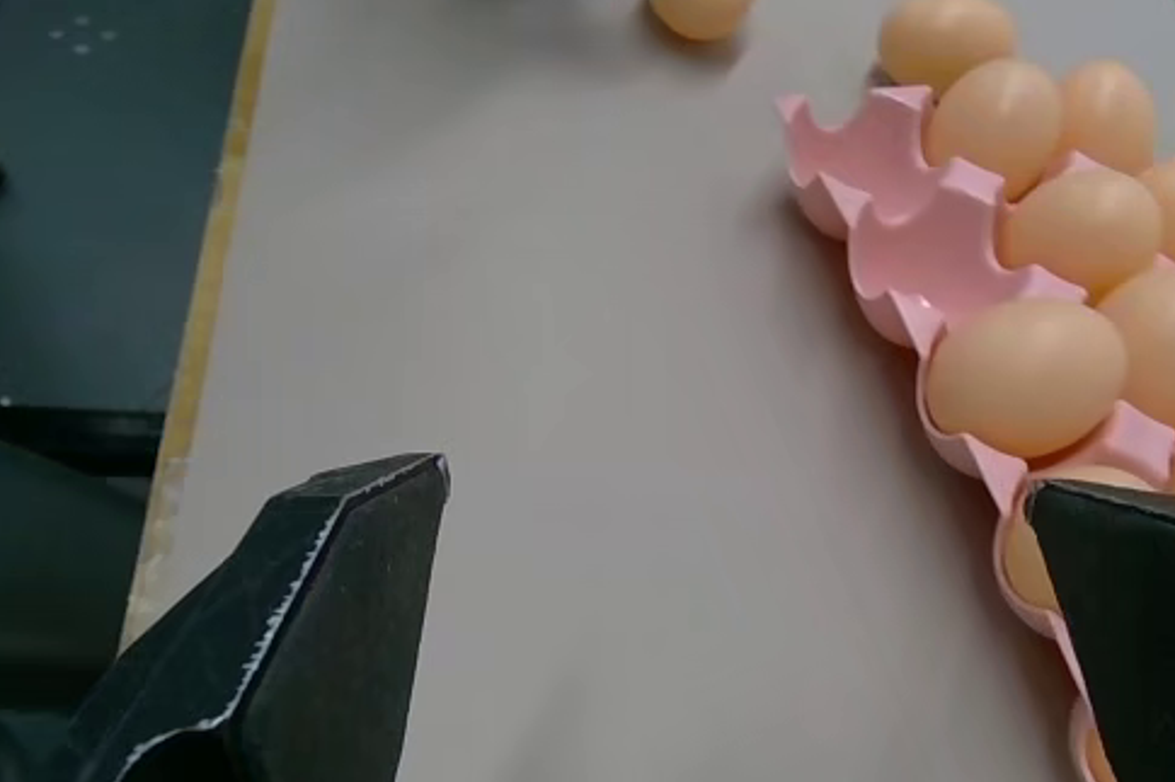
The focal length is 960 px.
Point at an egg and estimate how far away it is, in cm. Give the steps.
Position in the image: (1023, 378)
Endpoints: (940, 344), (1113, 401)
Apparent span = √((1113 - 940)² + (401 - 344)²) = 182 px
Actual span ≈ 4.3 cm
Depth = focal length · actual span / apparent span = 960 · 4.3 / 182 = 22.7 cm
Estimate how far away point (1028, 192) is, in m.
0.296
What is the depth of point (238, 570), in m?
0.067
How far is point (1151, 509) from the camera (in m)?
0.081
